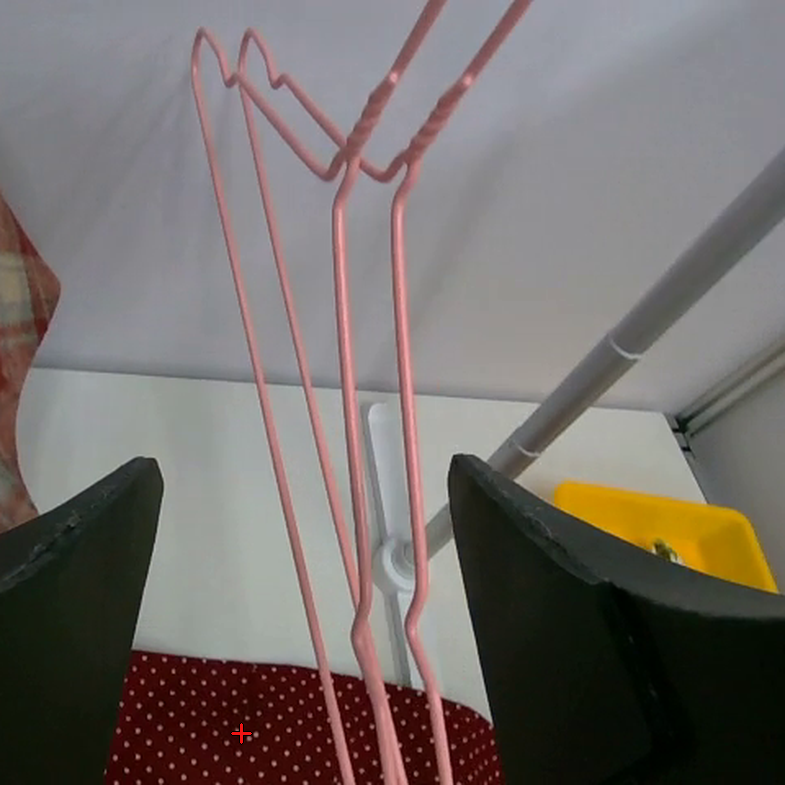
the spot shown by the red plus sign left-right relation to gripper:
Left
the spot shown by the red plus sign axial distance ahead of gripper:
24 mm
